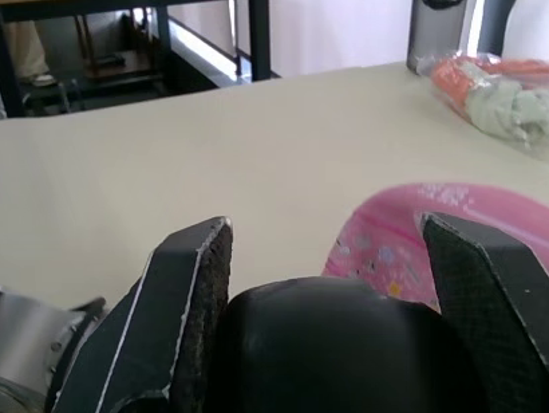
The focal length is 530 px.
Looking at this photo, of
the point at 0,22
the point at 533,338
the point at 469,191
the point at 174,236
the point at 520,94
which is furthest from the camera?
the point at 0,22

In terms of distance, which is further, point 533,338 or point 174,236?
point 174,236

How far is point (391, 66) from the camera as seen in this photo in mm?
947

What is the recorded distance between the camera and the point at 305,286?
0.085 metres

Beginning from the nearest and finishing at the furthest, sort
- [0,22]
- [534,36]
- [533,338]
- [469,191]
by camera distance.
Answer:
[533,338], [469,191], [534,36], [0,22]

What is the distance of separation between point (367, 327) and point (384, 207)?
0.871 ft

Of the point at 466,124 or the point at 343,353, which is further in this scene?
the point at 466,124

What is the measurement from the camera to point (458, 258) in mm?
82

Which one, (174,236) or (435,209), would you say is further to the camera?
(435,209)

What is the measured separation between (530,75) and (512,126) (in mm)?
115

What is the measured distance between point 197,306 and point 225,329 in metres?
0.011

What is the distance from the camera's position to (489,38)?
40.82 inches

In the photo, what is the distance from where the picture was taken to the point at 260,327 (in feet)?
0.245

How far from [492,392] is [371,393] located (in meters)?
0.017

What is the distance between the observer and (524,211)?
27.0 centimetres

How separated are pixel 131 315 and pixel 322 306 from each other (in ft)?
0.092

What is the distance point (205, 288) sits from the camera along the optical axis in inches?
2.95

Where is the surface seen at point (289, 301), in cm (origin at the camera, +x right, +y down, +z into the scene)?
(0.2, 1.4, 8.0)

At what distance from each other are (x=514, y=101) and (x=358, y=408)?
68.8 centimetres

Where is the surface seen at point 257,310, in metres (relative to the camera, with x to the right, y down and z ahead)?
(-0.003, 0.016, 0.079)

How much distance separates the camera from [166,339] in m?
0.061

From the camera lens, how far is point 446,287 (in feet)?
0.289

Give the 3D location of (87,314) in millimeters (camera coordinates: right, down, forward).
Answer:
(-105, 61, 294)
